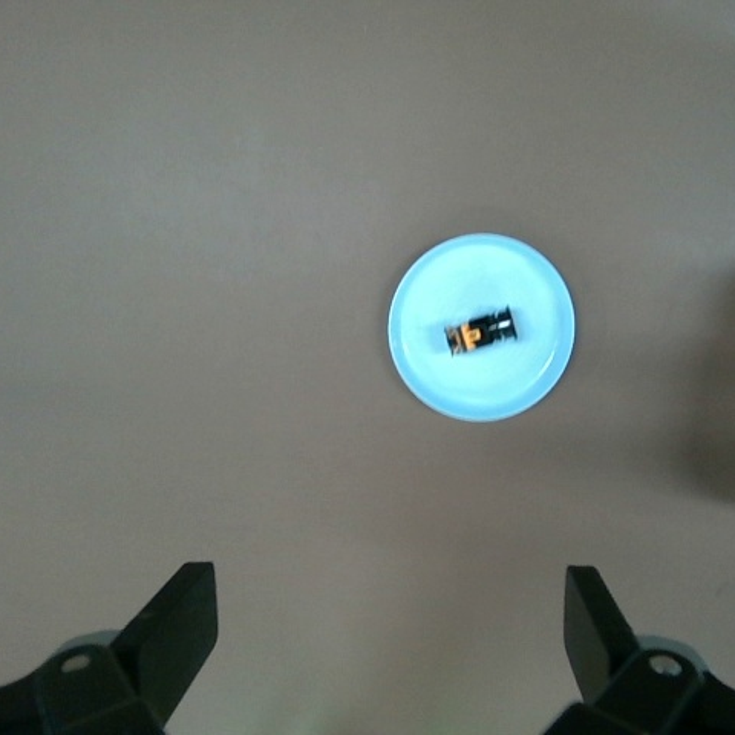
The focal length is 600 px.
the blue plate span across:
18.4 centimetres
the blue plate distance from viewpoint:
59.6 centimetres
